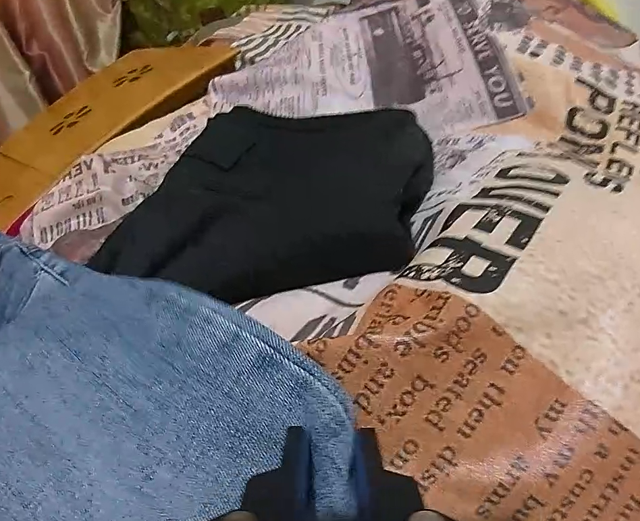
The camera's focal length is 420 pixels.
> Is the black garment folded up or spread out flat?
Folded up
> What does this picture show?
A gripper is at a piece of blue denim, with a black garment and a brown box nearby on a cloth printed with newspaper-style text.
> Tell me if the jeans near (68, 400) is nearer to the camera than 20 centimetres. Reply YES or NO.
YES.
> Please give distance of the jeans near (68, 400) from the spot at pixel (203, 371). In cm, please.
5.6 centimetres.
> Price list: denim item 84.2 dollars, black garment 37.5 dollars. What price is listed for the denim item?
84.2 dollars
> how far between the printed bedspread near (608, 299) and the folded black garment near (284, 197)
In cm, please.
19.3 centimetres.
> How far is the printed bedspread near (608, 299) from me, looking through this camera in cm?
12.7 centimetres.
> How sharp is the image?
It is a little soft, but the large printed letters are still readable.
